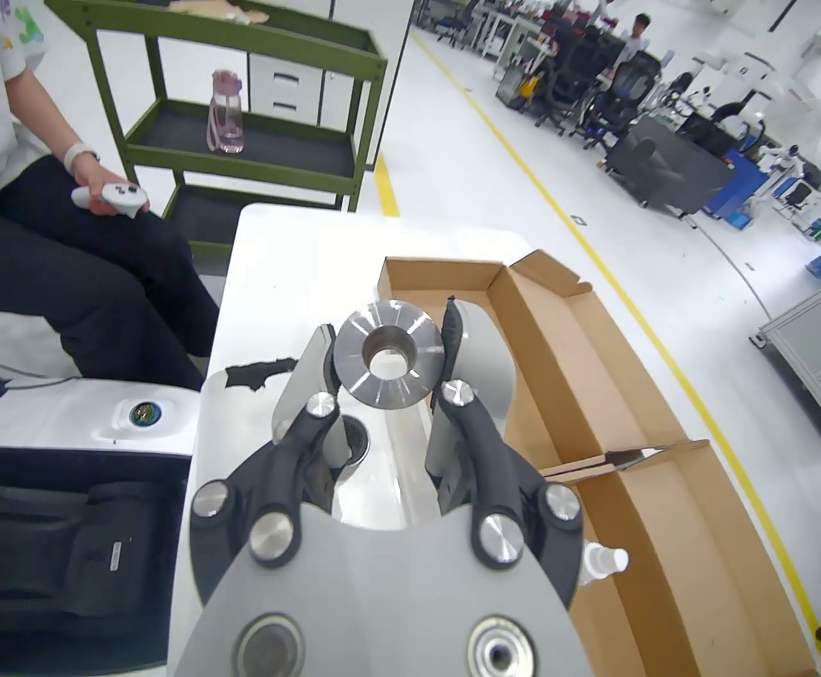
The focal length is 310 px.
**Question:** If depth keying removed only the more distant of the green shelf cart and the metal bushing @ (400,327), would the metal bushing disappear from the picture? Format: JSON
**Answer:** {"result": "no"}

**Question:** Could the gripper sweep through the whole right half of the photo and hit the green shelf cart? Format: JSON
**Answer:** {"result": "no"}

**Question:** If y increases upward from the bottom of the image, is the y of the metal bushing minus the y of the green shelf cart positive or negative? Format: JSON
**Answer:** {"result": "negative"}

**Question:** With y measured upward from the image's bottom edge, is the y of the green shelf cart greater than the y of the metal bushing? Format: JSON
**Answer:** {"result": "yes"}

